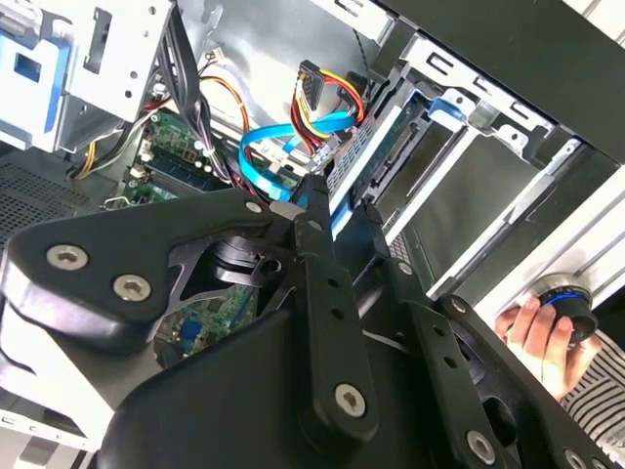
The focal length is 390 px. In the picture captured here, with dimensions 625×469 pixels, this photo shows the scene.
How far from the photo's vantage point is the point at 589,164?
186 mm

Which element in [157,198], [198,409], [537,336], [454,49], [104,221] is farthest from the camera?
[537,336]

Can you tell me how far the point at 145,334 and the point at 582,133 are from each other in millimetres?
200

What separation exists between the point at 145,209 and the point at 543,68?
6.65 inches

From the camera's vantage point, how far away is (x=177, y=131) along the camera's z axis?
0.344m

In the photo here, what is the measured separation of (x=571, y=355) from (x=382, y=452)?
0.478m

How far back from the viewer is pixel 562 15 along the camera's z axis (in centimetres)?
15.4

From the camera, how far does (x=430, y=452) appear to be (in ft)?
0.223

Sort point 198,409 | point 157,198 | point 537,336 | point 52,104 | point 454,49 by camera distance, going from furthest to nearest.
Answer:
point 537,336, point 157,198, point 52,104, point 454,49, point 198,409

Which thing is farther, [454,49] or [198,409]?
[454,49]

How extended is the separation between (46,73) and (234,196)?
0.131 metres

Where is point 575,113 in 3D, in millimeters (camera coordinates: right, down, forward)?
(119, -54, 173)

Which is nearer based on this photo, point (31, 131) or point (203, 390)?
point (203, 390)

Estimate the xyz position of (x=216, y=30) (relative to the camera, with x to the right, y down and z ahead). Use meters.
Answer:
(-0.077, -0.165, 0.314)

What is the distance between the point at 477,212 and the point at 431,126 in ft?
0.313

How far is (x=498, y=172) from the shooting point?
259 mm

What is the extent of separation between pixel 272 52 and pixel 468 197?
19.7 centimetres

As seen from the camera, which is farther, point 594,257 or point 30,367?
point 594,257

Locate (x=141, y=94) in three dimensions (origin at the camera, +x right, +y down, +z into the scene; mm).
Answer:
(-82, -67, 186)

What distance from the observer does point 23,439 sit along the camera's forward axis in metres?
0.415

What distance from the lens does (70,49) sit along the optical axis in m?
0.176

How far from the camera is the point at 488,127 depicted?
0.197m

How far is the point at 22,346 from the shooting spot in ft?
0.216
